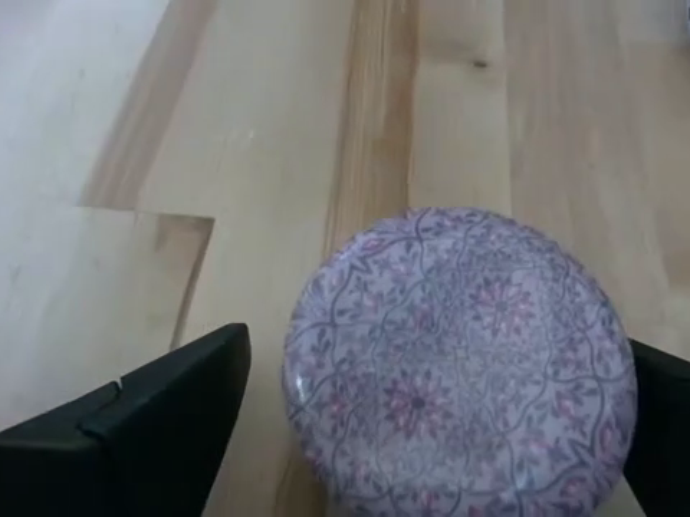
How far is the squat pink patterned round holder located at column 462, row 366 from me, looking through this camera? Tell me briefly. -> Depth: 3.0 inches.
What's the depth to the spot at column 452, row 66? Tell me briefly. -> Around 6.5 inches.
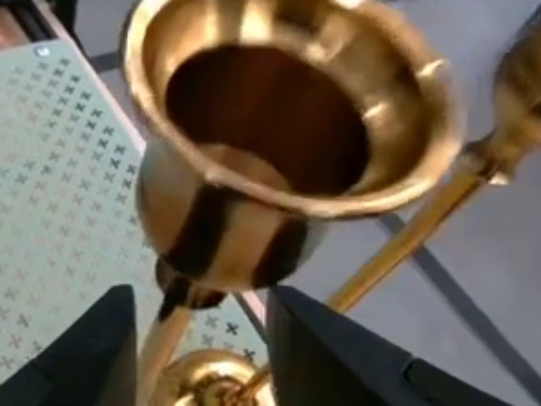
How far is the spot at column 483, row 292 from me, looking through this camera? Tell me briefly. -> Depth: 72.8 inches.
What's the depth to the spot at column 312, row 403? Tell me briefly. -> Around 3.4 inches.
